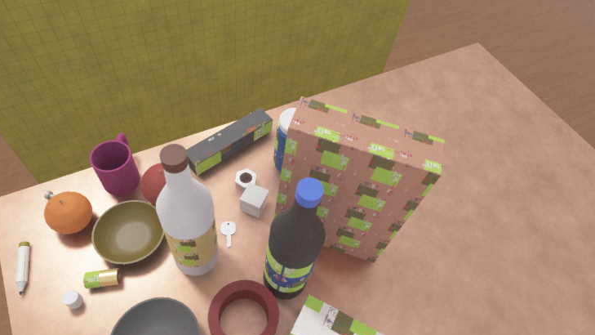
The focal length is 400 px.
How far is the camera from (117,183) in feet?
2.328

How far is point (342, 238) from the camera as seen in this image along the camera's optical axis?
690 mm

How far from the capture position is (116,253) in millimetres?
675

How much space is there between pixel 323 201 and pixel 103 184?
1.334 feet

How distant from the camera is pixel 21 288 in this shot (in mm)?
623

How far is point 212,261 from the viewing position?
669 millimetres

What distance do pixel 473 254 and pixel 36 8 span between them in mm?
976

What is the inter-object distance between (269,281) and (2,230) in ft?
1.540

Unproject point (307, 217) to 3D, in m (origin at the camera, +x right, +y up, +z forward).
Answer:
(0.012, -0.060, 0.473)

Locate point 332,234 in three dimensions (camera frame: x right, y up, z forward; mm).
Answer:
(61, -117, 691)

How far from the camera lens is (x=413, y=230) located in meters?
0.776

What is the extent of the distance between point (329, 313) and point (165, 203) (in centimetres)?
28.9

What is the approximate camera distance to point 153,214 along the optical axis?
2.332 feet

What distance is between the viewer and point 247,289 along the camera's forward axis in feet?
2.059

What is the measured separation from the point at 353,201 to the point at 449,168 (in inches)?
14.99

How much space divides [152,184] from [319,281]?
0.336m

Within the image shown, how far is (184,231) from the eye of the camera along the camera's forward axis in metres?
0.532

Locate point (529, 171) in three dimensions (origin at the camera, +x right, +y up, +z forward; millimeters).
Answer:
(518, -10, 895)
